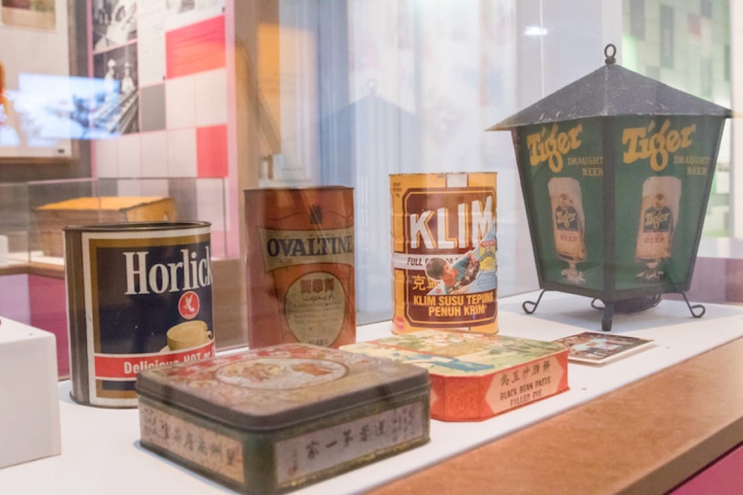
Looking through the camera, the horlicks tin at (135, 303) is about 3.4 ft away.
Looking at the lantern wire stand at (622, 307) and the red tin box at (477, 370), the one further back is the lantern wire stand.
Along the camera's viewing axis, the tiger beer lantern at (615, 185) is 4.6 ft out.
